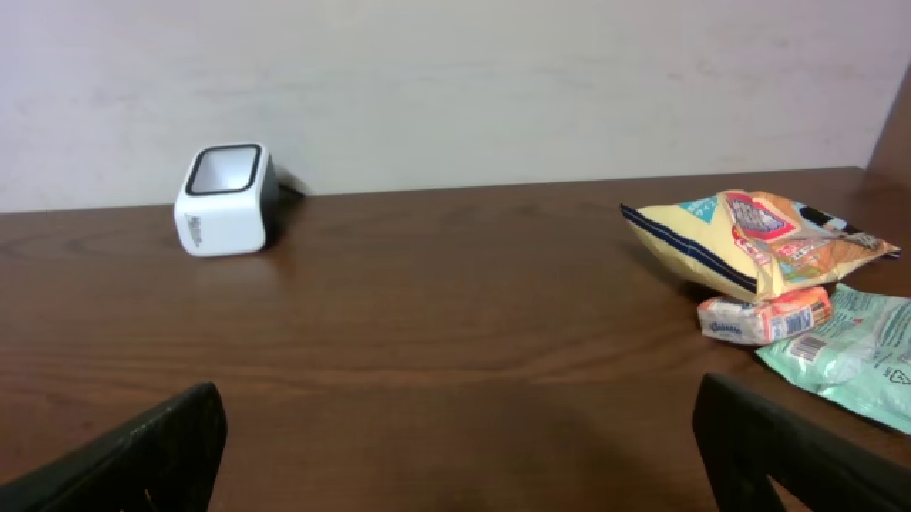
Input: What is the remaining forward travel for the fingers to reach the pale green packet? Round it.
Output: 17 cm
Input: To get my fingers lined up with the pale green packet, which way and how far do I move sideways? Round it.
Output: 25 cm to the right
